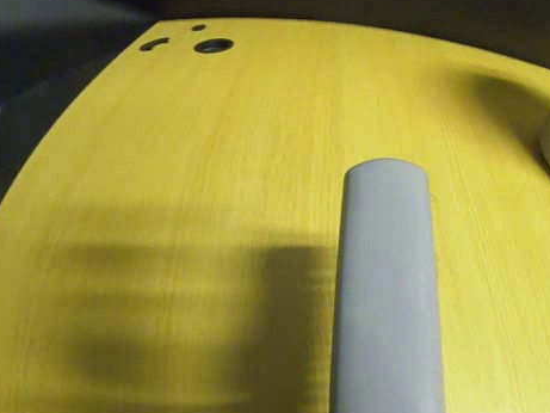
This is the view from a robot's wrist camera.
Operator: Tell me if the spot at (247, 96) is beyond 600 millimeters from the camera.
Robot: no
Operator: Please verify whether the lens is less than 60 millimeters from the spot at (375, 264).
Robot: no
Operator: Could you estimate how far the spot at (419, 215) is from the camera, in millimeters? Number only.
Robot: 133
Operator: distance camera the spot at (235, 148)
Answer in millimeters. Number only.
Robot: 348
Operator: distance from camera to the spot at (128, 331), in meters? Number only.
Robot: 0.233
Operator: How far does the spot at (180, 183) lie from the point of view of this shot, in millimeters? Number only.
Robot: 321
